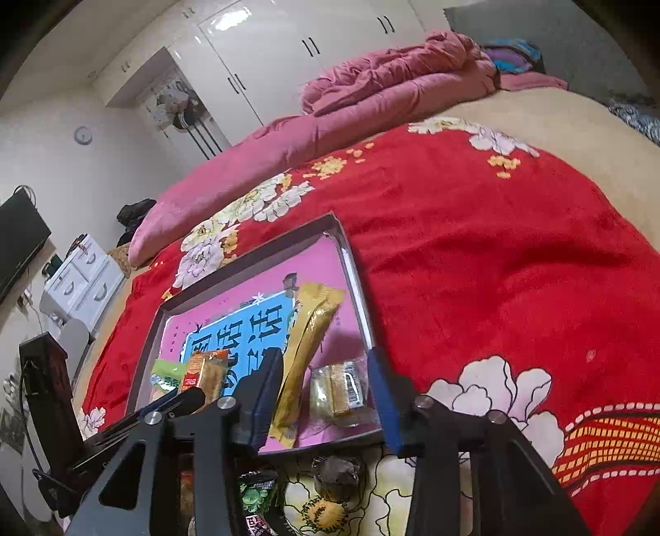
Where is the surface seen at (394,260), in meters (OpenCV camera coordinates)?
(0.059, -0.025, 0.217)

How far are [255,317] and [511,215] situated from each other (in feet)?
0.91

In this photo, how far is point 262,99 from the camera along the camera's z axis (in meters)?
1.93

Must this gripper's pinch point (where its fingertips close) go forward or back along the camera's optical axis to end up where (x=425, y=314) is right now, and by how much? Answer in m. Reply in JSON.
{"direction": "forward", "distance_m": 0.048}

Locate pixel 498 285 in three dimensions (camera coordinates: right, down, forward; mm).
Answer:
(135, -2, 166)

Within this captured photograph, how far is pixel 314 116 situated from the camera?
560 millimetres

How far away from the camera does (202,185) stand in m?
0.62

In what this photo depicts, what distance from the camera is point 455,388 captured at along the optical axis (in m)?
0.13

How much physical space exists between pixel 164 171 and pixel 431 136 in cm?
327.3

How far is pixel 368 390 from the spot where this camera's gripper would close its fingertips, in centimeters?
3.8

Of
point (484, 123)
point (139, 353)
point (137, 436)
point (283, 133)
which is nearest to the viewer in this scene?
point (137, 436)

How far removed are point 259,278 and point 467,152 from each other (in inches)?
13.08

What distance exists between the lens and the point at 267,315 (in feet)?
0.84

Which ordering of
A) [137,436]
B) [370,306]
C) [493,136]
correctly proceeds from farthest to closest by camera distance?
[493,136] → [370,306] → [137,436]

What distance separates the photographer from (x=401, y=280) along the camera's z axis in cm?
20.6

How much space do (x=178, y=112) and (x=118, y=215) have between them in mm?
1643

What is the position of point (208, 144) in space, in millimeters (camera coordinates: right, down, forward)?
(-1536, -1880, 2640)

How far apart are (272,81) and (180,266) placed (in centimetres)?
239.2

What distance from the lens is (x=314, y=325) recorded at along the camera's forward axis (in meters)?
0.18

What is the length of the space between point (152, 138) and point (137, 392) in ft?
11.61

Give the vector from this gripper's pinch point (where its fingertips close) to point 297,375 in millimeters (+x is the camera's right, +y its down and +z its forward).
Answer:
(-21, 23, 36)

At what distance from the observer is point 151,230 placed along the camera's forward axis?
667mm

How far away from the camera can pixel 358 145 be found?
17.43 inches

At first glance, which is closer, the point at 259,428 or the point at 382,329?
the point at 259,428

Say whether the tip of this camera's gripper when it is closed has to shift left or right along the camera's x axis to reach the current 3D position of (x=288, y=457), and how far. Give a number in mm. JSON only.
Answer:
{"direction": "left", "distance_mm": 26}

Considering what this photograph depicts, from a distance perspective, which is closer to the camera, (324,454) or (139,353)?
(324,454)
